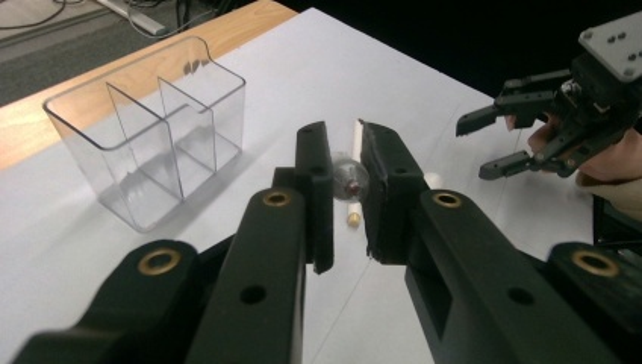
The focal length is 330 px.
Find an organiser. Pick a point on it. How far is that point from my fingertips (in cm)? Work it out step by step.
Where the fingertips would meet: at (335, 167), depth ~ 10.8 cm
Organiser: at (130, 155), depth ~ 20.6 cm
Ahead = object depth - fingertip depth = 20.6 - 10.8 = 9.8 cm
Right of the fingertips ~ -12.4 cm
Down from the fingertips ~ -1.2 cm
Distance = sqrt(ahead**2 + right**2 + down**2) = sqrt(9.8**2 + (-12.4)**2 + (-1.2)**2) = 15.9 cm
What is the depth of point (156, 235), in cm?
26.7
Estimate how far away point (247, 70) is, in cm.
42.8
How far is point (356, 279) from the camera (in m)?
0.28
